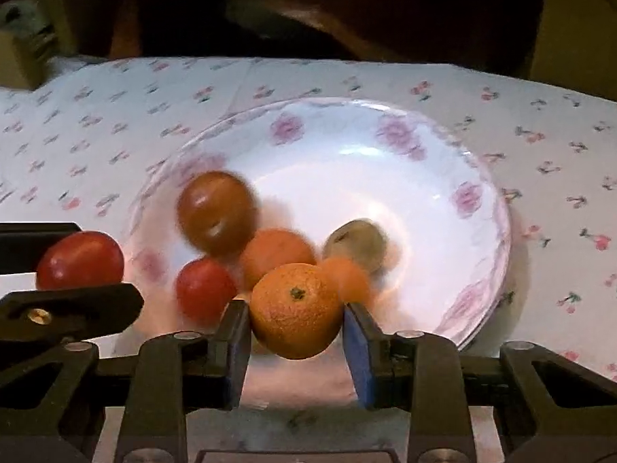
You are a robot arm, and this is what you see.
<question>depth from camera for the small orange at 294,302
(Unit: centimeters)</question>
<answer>13.8</answer>
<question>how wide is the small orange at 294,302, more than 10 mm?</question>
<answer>Yes.</answer>
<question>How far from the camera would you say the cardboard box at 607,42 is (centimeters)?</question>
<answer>28.9</answer>
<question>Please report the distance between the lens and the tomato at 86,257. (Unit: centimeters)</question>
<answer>16.1</answer>
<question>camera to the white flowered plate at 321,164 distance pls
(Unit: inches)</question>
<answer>11.2</answer>
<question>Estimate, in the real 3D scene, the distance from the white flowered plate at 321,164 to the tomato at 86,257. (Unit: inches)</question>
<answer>6.1</answer>
